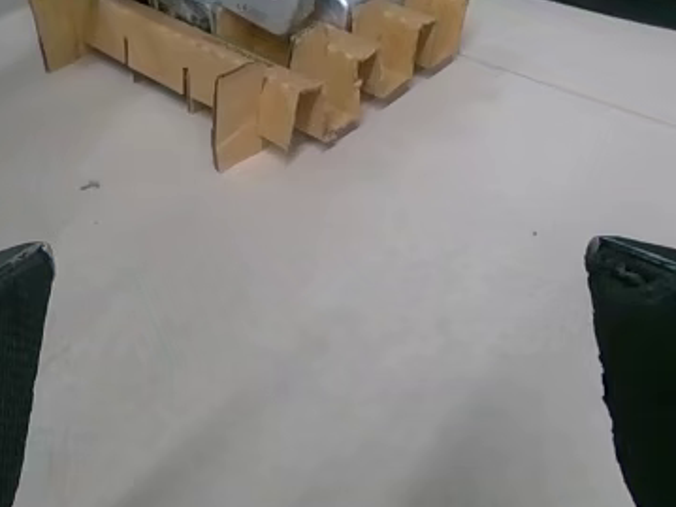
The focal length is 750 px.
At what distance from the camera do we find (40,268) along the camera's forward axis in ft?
0.31

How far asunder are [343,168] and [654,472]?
0.26 m

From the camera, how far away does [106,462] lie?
223 mm

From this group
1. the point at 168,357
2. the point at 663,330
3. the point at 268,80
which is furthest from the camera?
the point at 268,80

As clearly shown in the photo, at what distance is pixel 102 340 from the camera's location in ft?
0.84

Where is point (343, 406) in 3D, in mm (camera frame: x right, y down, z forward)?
(1, 49, 246)

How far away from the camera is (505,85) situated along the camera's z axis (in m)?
0.40

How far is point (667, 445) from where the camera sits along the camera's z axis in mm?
86

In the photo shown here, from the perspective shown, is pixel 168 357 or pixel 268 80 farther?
pixel 268 80

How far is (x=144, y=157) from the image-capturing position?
0.34 metres

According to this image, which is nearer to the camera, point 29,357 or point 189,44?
point 29,357

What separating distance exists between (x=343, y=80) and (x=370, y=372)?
14.5cm

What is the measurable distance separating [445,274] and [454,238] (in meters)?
0.02

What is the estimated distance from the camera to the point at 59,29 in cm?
37.8

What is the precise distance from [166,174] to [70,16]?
0.12 m

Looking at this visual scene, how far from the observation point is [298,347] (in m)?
0.26

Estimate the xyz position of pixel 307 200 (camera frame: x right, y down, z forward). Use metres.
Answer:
(-0.014, -0.023, 0.320)

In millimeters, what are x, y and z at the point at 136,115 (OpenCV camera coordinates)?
(-101, -69, 360)

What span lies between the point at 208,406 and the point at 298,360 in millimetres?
35

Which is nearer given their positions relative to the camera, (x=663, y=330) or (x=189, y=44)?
(x=663, y=330)

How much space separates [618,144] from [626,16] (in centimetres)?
13.9

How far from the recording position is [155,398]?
0.24 metres

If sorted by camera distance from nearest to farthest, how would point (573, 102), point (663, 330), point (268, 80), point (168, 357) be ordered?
point (663, 330) → point (168, 357) → point (268, 80) → point (573, 102)
